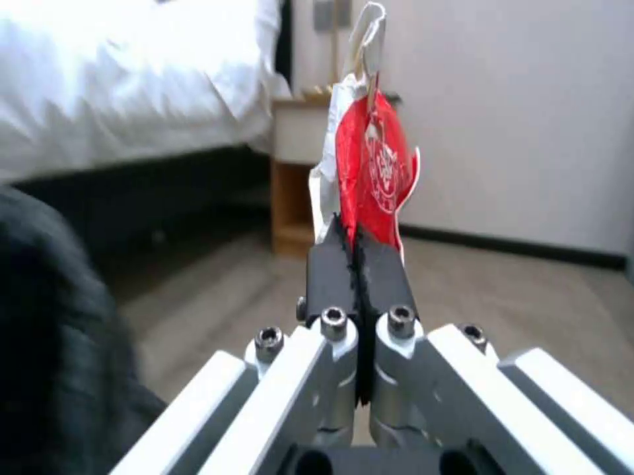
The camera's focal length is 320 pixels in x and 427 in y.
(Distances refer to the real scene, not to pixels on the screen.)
Input: Can you measure point (602, 314) to point (220, 277)? Round it.
Output: 114 cm
Input: Can you measure point (386, 171) to point (457, 208)? Round it.
Output: 128 cm
Input: Can you measure point (207, 121) to point (548, 266)? Round it.
Output: 122 cm
Input: Which has the larger distance to the camera, point (207, 121) or point (457, 208)?
Output: point (457, 208)
Input: How far from the camera would you say point (386, 171) is? Round it.
Output: 15 cm
Input: I'm trying to figure out how much farther back point (481, 61) is than point (602, 314). Any idea? Round it.
Output: 29 cm
